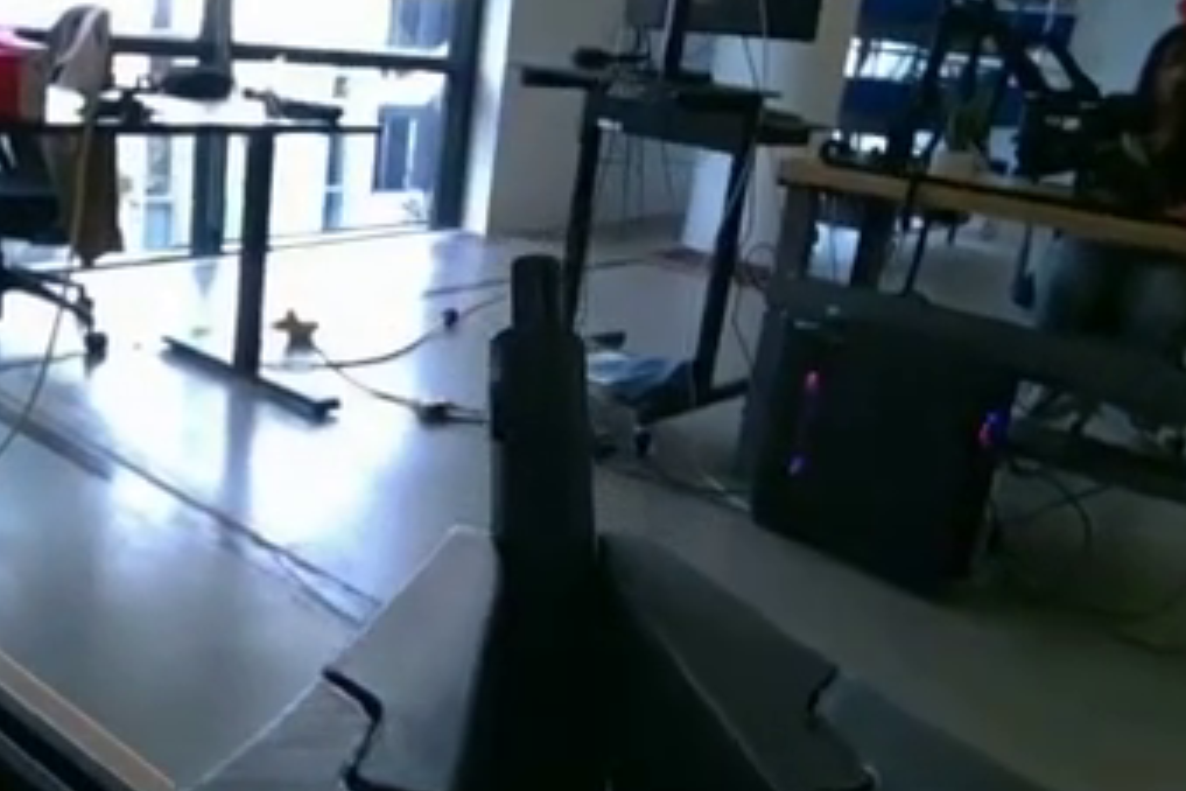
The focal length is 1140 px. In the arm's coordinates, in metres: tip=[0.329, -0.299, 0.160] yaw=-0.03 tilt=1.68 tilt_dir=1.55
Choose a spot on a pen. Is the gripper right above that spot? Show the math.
Pen: pixel (533, 456)
Where the gripper would land: (559, 575)
Error right in the picture ~ -0.004 m
Error up in the picture ~ -0.001 m
Picture right, in the arm's axes = (cos(yaw), sin(yaw)) = (cos(-0.03), sin(-0.03)) = (1.000, -0.030)
Picture up, in the arm's axes = (-sin(yaw), cos(yaw)) = (0.030, 1.000)
Move = error right * picture right + error up * picture up = -0.004 * (1.000, -0.030) + (-0.001) * (0.030, 1.000) = (-0.004, -0.001) m
New position = tip + move = (0.329, -0.299) + (-0.004, -0.001) = (0.325, -0.300) m
Distance to move = sqrt((-0.004)**2 + (-0.001)**2) = 0.004 m
Lined up (within 0.02 m)? 0.004 < 0.02, so yes
